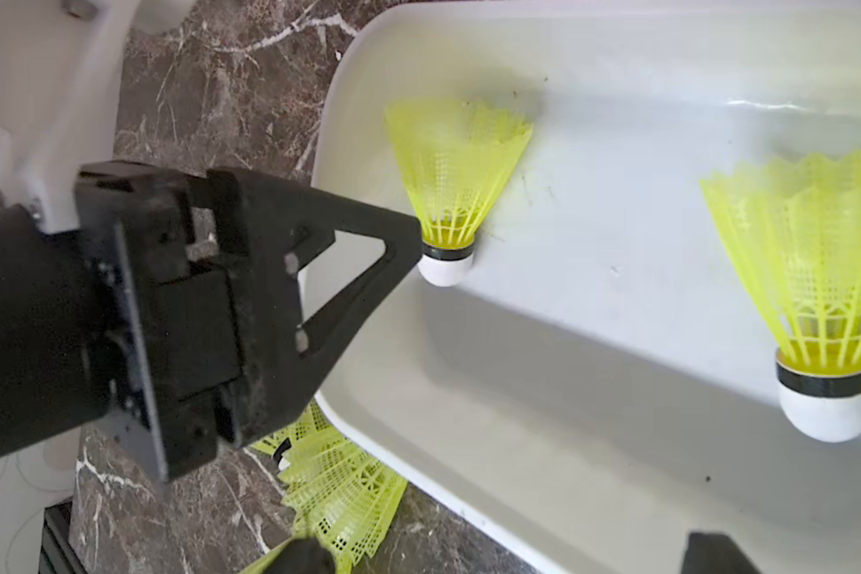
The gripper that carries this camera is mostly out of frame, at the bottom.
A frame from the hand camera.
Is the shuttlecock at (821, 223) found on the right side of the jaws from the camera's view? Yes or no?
Yes
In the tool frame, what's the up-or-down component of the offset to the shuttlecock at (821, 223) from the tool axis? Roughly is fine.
2 cm up
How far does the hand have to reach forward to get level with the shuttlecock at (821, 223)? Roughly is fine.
Around 8 cm
